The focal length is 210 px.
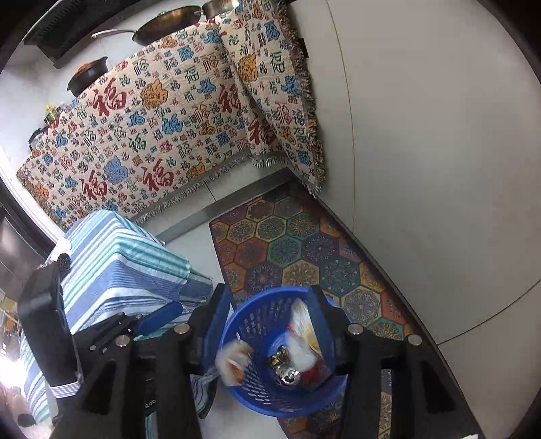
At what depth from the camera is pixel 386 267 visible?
50.5cm

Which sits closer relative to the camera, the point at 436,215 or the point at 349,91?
the point at 436,215

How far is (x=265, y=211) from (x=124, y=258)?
2.240ft

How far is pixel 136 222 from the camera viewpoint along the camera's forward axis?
0.763 meters

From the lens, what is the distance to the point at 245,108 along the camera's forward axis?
1.985ft

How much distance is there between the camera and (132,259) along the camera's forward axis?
33.0 centimetres

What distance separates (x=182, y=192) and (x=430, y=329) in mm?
970

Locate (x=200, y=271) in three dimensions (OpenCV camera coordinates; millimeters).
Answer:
(-272, 157, 815)

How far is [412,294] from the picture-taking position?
42.3cm

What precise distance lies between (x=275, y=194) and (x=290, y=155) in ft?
1.216

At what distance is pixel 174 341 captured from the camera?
65 mm

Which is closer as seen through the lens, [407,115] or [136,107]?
[407,115]

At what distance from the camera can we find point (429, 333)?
1.266ft

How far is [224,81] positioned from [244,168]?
38.1 cm

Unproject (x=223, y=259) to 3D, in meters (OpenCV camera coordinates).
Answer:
(-0.173, 0.104, 0.824)

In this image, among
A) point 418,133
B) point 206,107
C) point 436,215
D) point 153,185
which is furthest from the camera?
point 153,185

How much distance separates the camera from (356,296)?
58.7 cm
